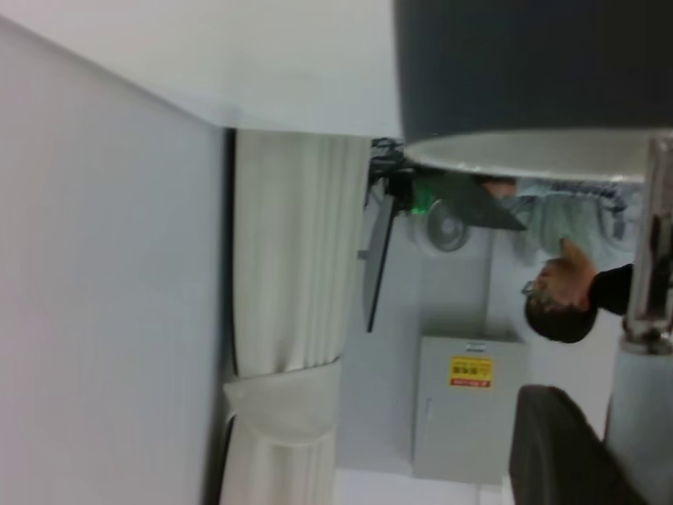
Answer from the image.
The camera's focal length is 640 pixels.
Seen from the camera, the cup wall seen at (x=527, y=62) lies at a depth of eighty-two millimetres.
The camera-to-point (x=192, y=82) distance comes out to five hundred twenty-seven millimetres.
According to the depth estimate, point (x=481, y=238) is three thousand four hundred sixty-eight millimetres from the camera.
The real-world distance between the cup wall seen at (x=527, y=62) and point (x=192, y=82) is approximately four hundred eighty-one millimetres.
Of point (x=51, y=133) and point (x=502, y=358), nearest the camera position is point (x=51, y=133).
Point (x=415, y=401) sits three thousand five hundred sixty-two millimetres from the camera.
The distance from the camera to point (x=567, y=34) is seventy-nine millimetres.
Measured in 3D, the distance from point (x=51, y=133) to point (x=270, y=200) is four hundred fifty-five millimetres.
